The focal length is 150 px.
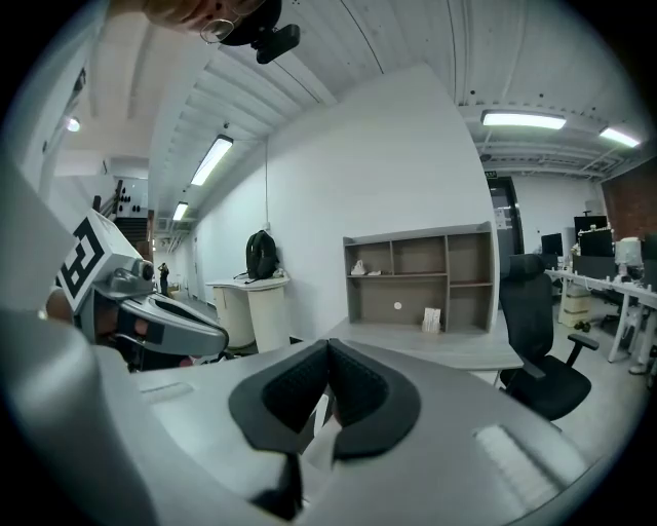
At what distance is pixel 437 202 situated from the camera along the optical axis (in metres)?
0.804

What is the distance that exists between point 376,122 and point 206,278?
13.839 ft

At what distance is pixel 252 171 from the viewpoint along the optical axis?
1.860 metres

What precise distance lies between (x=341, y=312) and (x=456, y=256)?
91.2 cm

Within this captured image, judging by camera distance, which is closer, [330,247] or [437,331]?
[437,331]

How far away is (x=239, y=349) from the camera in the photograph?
4.736 ft

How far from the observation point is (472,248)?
2.337 ft

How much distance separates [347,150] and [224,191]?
2.488 m

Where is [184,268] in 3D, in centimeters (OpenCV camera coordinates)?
(-530.0, 23.4, 449.4)

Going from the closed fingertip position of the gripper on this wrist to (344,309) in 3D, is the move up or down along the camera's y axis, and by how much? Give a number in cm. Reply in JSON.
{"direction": "down", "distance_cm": 32.7}

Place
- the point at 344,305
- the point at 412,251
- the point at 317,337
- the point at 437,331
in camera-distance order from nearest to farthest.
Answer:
the point at 437,331 → the point at 412,251 → the point at 344,305 → the point at 317,337

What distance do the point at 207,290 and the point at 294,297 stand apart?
3101mm

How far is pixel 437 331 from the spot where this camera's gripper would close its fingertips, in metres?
0.932

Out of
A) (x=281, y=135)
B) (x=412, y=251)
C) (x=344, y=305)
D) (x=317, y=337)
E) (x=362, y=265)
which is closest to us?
(x=412, y=251)

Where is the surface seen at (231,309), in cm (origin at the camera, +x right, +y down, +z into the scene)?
(-101.9, 50.0, 144.3)

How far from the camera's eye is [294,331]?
60.42 inches

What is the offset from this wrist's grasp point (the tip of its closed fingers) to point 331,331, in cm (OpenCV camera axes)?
(2.4, 38.8, 83.6)

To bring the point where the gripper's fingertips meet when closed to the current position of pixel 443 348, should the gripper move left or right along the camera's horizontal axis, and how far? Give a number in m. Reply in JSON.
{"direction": "right", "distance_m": 0.554}

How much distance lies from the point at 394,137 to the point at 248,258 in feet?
5.508

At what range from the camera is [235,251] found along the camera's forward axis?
2147 millimetres

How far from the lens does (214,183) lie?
2.576 m

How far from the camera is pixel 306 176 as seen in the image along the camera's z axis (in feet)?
4.382

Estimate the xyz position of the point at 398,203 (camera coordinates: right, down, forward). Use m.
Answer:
(0.463, -0.384, 0.934)

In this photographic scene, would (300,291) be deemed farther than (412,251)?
Yes

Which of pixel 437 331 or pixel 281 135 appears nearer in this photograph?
pixel 437 331

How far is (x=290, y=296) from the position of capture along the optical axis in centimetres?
152.8

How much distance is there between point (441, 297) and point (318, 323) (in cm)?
100.9
